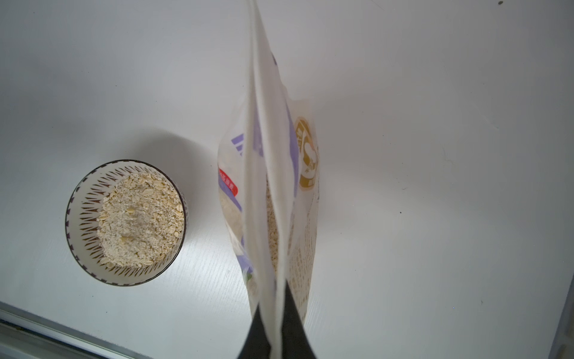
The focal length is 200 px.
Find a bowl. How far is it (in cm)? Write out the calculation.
Location: (92, 188)
Edge pixels: (82, 179), (168, 265)
Apparent size = sqrt((168 - 82)**2 + (265 - 179)**2) = 122 px
True size ~ 11.6 cm
Depth = focal length * true size / apparent size = 200 * 11.6 / 122 = 19.0 cm
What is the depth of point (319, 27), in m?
0.269
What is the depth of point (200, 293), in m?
0.252
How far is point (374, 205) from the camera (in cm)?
26.5
